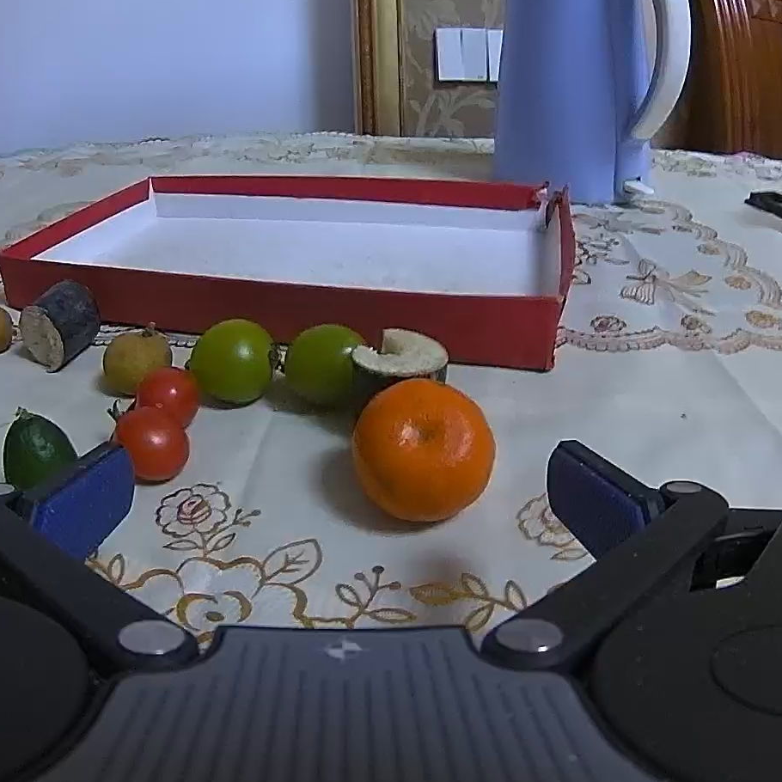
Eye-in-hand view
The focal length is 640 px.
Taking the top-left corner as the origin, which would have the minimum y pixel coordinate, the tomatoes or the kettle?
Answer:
the kettle
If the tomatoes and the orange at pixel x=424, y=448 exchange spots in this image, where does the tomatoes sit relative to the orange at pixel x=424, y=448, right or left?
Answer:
right
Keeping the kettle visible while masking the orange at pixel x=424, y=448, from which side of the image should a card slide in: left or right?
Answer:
left
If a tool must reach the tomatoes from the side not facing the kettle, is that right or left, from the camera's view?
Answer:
left
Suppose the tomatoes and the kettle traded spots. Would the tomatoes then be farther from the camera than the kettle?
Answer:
yes
